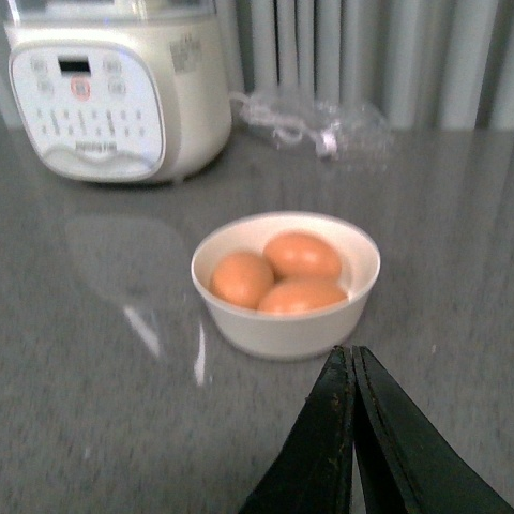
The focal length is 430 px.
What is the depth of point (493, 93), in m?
0.672
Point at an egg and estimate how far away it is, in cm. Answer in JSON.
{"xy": [243, 277], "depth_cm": 25.8}
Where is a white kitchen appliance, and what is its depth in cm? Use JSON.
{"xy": [119, 86], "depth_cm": 39.0}
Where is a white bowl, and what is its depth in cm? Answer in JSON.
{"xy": [269, 336], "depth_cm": 23.2}
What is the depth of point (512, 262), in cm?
34.4
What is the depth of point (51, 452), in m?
0.206
